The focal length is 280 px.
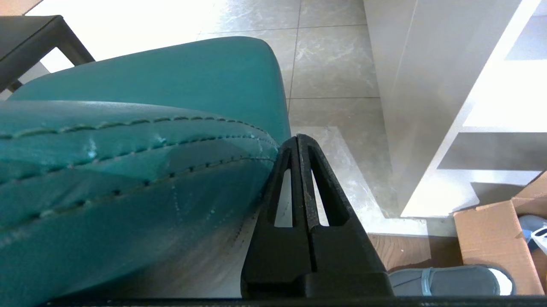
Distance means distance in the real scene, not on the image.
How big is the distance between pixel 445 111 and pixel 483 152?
18.08 inches

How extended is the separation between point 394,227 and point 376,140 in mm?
349

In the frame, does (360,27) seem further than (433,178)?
Yes

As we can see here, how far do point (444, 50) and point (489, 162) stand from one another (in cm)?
49.2

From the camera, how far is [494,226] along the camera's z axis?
619mm

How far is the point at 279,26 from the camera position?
1.675 m

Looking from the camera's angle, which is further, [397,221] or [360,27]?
[360,27]

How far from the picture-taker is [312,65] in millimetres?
1401

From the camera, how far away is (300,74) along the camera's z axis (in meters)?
1.363

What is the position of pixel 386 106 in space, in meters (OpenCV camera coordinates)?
(0.385, -0.177, 0.970)

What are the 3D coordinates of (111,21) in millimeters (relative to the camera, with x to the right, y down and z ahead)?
(-1208, -1000, 2009)

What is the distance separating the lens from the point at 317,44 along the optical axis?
1502mm

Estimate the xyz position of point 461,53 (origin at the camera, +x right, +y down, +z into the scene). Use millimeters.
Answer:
(295, -165, 438)

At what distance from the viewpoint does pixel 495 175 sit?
2.567 feet

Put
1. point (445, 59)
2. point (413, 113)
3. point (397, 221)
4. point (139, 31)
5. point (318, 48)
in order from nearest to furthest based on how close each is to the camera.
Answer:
point (445, 59) < point (413, 113) < point (397, 221) < point (318, 48) < point (139, 31)

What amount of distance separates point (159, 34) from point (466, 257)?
1.955 meters

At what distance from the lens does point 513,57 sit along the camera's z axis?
1.809 feet

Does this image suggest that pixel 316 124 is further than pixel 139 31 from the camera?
No

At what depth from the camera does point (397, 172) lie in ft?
2.621

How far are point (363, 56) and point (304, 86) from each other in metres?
0.367

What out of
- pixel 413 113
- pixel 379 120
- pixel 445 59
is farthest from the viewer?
pixel 379 120

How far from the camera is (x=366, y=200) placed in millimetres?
912

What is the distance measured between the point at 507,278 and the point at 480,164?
36.9 centimetres
